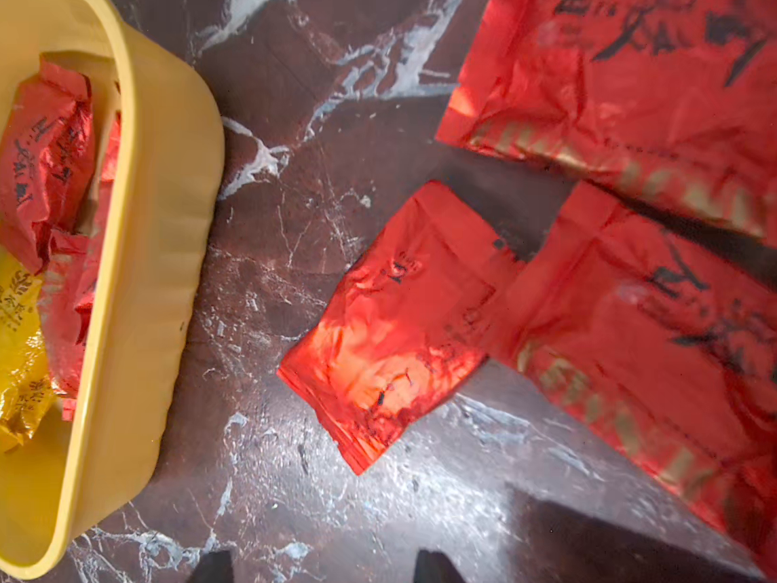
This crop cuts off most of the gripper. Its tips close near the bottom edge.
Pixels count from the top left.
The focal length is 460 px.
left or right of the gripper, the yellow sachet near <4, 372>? left
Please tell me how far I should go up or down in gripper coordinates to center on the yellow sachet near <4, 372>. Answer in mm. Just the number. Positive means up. -49
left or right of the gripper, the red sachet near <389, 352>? right
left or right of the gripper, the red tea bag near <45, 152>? left
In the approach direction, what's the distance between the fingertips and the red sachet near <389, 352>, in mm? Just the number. 75
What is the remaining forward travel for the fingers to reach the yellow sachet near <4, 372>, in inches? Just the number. 5.6
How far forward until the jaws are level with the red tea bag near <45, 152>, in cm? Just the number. 17.1
